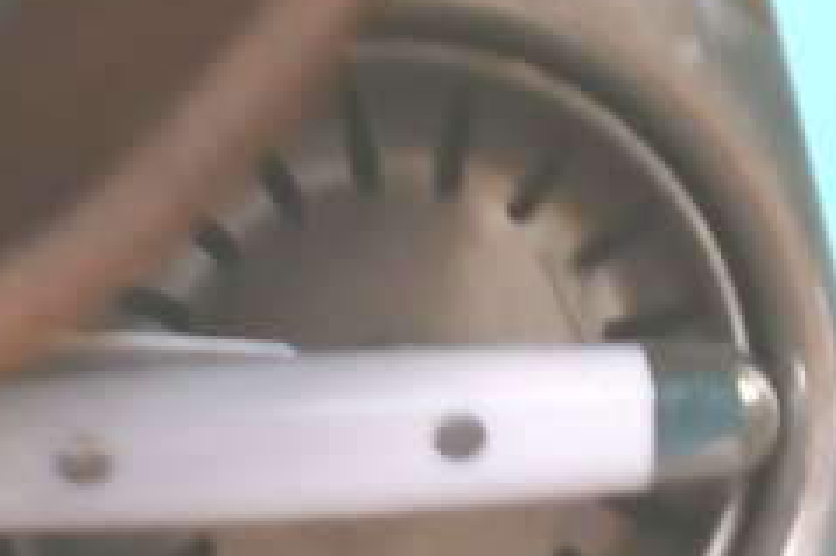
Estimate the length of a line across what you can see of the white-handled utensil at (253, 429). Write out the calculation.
Physical size ≈ 1.7 cm
Opposite edges: (252, 341), (256, 526)
Apparent size = √((256 - 252)² + (526 - 341)²) = 185 px
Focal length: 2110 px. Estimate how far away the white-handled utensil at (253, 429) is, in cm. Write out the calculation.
Distance from the camera = focal length · physical size / apparent size = 2110 · 1.7 / 185 = 19.4 cm
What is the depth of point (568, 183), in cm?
22.4
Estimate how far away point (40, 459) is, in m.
0.192
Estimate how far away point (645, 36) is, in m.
0.217
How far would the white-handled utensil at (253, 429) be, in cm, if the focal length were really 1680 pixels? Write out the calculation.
Distance from the camera = focal length · physical size / apparent size = 1680 · 1.7 / 185 = 15.4 cm
